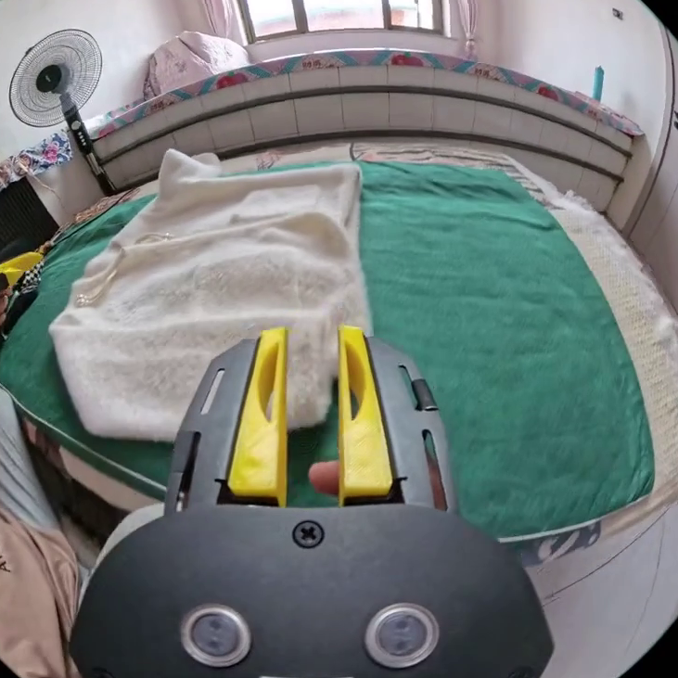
So which is further, point (285, 253) or point (212, 147)?
Answer:
Point (212, 147)
What's the depth of point (333, 226) in this frame? Write numbers in words.
Answer:
Forty-one centimetres
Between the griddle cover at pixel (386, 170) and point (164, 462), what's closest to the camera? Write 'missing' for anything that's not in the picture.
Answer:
missing
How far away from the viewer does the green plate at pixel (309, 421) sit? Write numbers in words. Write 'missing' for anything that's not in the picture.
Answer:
missing
Locate a green bed cover with one point. Write 'missing' for anything that's not in the picture.
Answer:
(501, 320)
